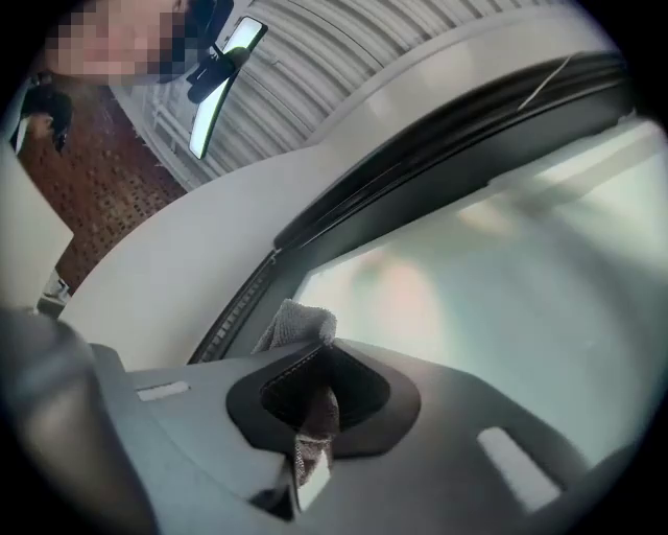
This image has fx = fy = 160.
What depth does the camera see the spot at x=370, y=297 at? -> Approximately 17.9 cm.
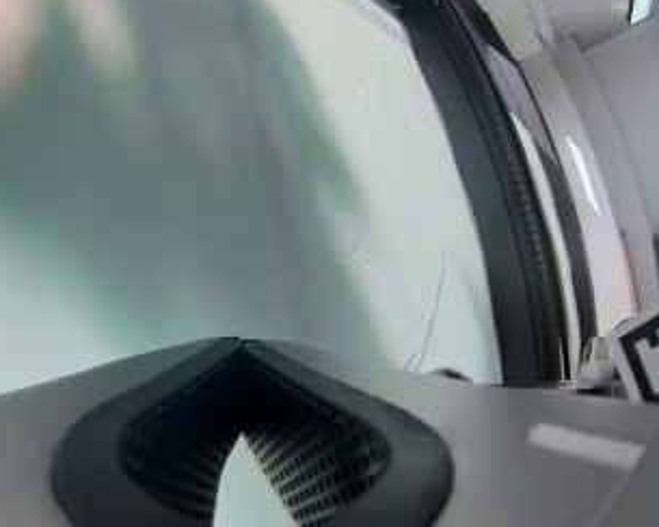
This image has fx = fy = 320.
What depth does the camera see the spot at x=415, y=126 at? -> Approximately 42.2 cm.
